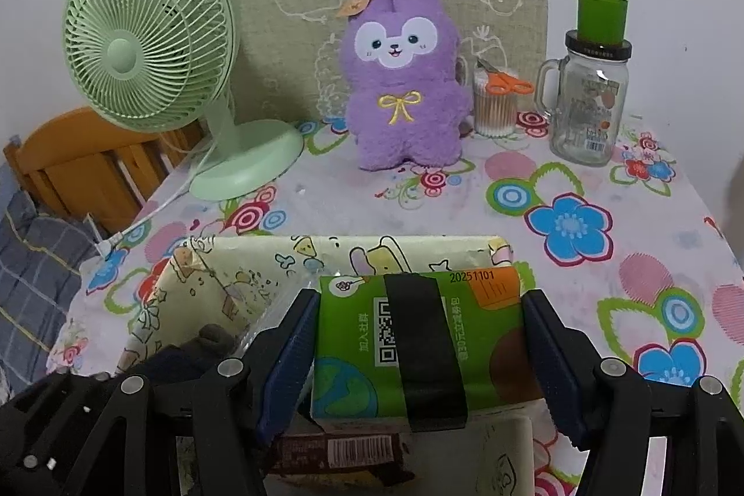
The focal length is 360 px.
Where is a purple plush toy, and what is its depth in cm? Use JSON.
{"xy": [401, 85], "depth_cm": 35.6}
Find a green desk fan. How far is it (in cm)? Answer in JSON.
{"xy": [145, 32], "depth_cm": 21.6}
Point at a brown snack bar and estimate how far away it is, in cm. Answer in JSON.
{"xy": [342, 451], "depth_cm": 13.1}
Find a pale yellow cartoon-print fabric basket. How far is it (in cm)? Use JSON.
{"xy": [366, 245], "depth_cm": 18.1}
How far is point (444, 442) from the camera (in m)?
0.18
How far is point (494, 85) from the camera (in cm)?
37.0
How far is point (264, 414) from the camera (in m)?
0.06
